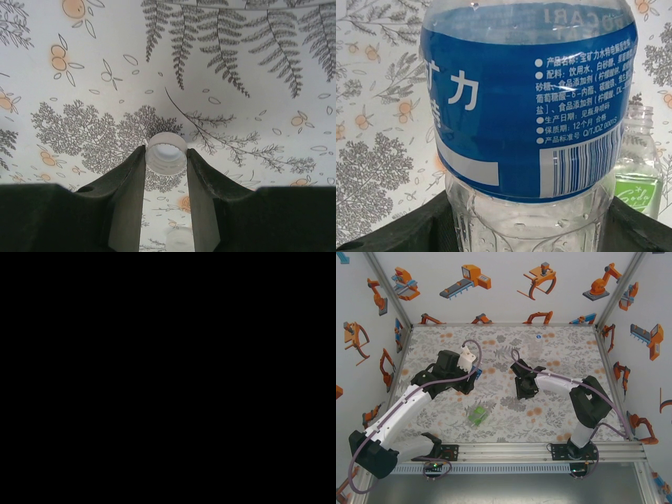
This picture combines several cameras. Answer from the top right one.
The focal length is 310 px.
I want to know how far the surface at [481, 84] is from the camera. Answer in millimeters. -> Roughly 73 millimeters from the viewpoint.
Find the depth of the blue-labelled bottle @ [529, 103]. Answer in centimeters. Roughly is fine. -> I'd say 7 centimeters.
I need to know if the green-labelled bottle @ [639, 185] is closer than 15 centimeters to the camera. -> no
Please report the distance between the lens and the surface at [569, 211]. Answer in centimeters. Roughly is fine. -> Maybe 9 centimeters.
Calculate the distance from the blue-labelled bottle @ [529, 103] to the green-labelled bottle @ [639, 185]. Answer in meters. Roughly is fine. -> About 0.21 meters.
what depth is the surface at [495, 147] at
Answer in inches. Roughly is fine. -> Roughly 3 inches.
